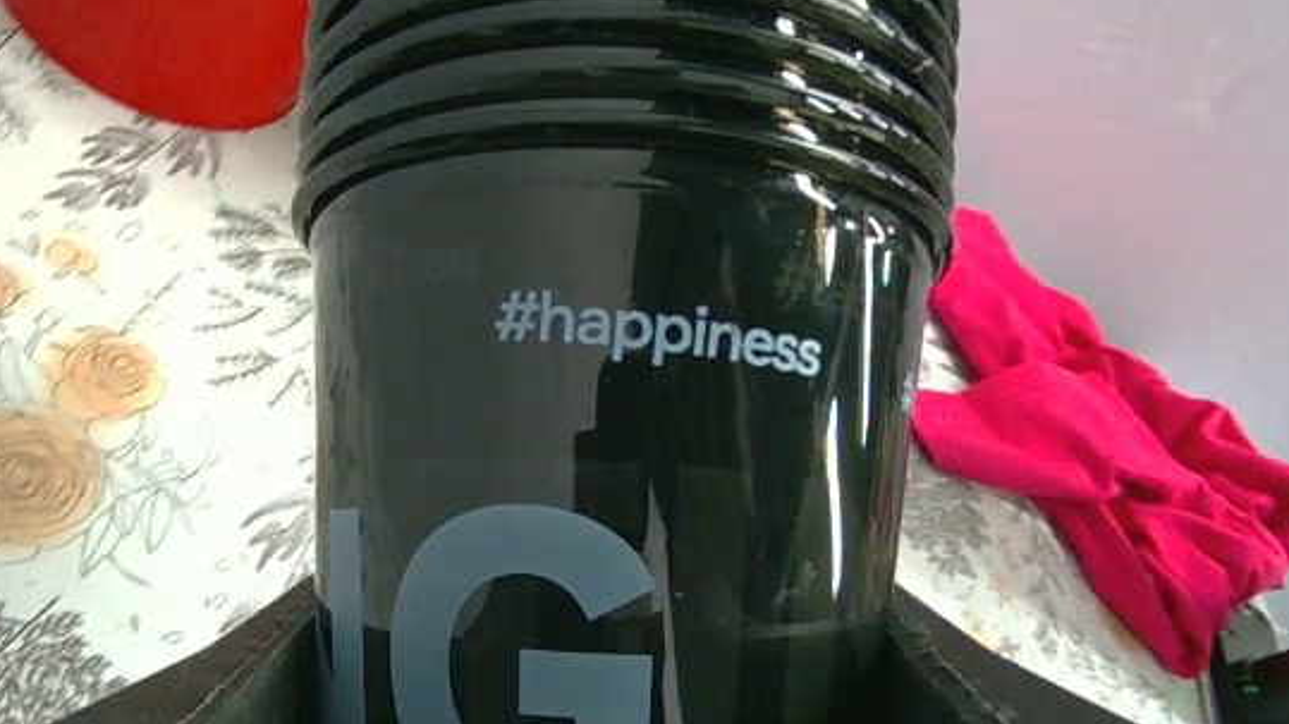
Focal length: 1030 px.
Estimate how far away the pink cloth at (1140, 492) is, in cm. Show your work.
True size ~ 22.9 cm
Edges: (950, 333), (1258, 591)
Size in the image = sqrt((1258 - 950)**2 + (591 - 333)**2) = 402 px
Distance = focal length * true size / size in the image = 1030 * 22.9 / 402 = 58.7 cm
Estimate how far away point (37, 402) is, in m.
0.267
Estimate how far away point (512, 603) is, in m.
0.099
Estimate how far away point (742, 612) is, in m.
0.100
